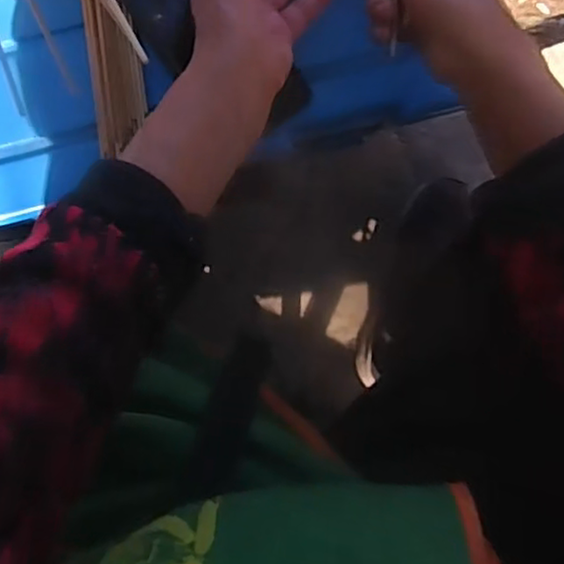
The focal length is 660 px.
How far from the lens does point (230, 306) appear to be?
2.793ft

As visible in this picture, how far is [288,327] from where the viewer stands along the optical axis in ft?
2.884

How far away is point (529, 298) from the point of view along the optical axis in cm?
36.5

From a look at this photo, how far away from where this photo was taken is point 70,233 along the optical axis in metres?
0.296

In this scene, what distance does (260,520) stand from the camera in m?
0.342

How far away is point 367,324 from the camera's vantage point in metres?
0.862

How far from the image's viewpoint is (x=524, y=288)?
1.201ft

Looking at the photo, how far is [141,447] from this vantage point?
0.422 m

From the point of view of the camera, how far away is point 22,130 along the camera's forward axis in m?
0.444
